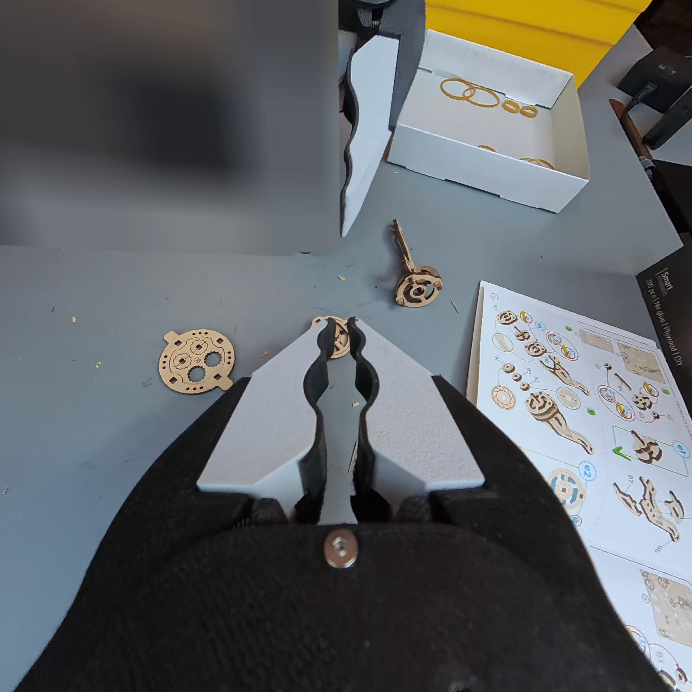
Along the viewing direction, how far away is the spot at pixel (x=17, y=338)?
A) 16.5 cm
B) 35.5 cm
C) 7.7 cm
D) 3.6 cm
=> A) 16.5 cm
is the spot at pixel (x=374, y=182) closer than 55 cm to the camera
A) Yes
B) No
=> A) Yes
Estimate the camera's range to the spot at pixel (x=600, y=225).
A) 45.5 cm
B) 27.3 cm
C) 16.4 cm
=> B) 27.3 cm
Depth reading at the spot at pixel (x=517, y=226)?
A) 25.8 cm
B) 118.2 cm
C) 55.3 cm
D) 12.1 cm
=> A) 25.8 cm
What's the distance to the spot at pixel (x=369, y=504) from the camera position?
A) 4.0 cm
B) 2.1 cm
C) 7.9 cm
D) 15.5 cm
=> D) 15.5 cm
What is the direct line distance between the spot at pixel (x=369, y=504) and the spot at pixel (x=17, y=338)?
A) 11.3 cm
B) 21.9 cm
=> B) 21.9 cm
Which sits closer to the camera, the spot at pixel (x=576, y=492) or the spot at pixel (x=559, y=76), in this frame?
A) the spot at pixel (x=559, y=76)
B) the spot at pixel (x=576, y=492)
=> B) the spot at pixel (x=576, y=492)
Compute the norm of the vector from the spot at pixel (x=576, y=492) to the spot at pixel (x=374, y=182).
A) 26.4 cm
B) 16.7 cm
=> A) 26.4 cm
